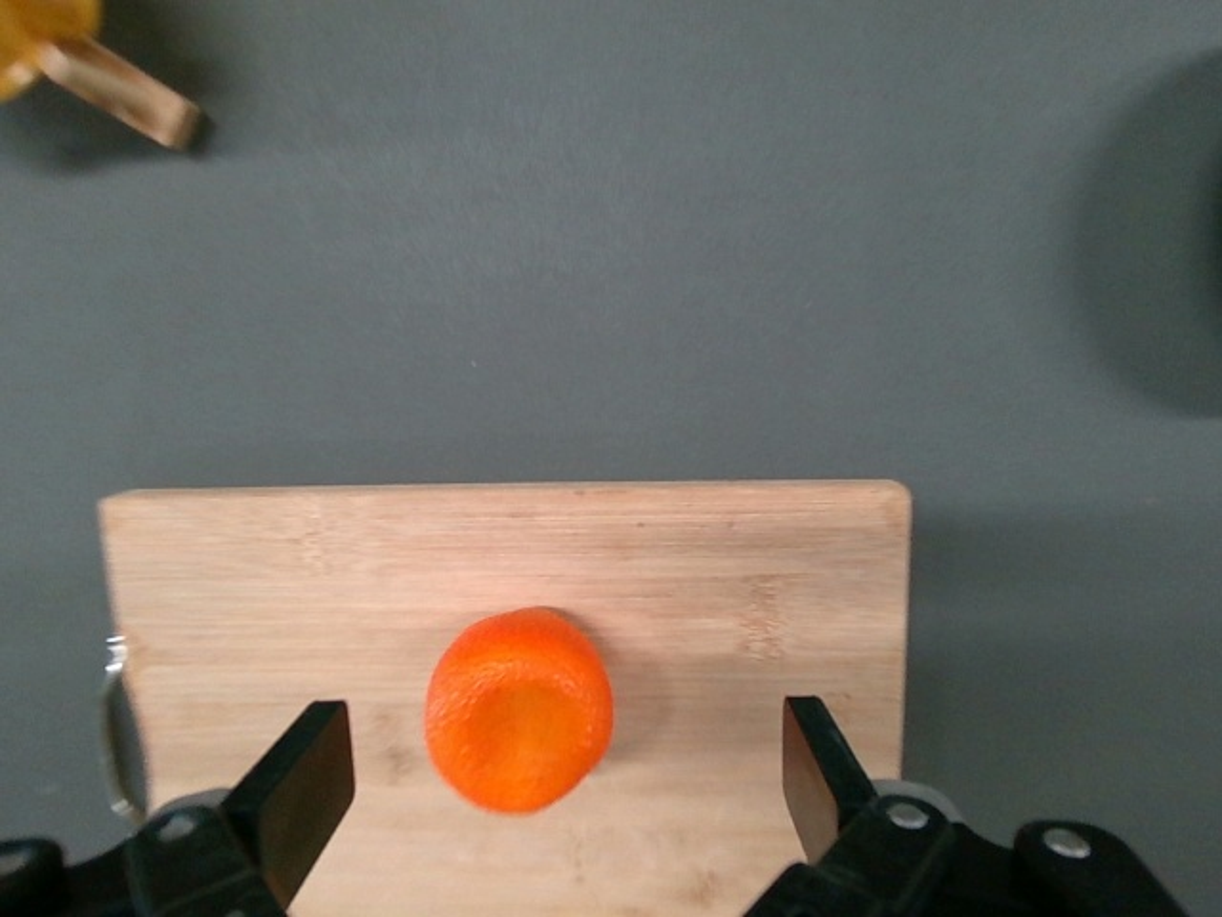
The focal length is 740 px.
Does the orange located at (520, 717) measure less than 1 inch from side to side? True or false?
False.

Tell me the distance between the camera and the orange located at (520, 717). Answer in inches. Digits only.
10.2

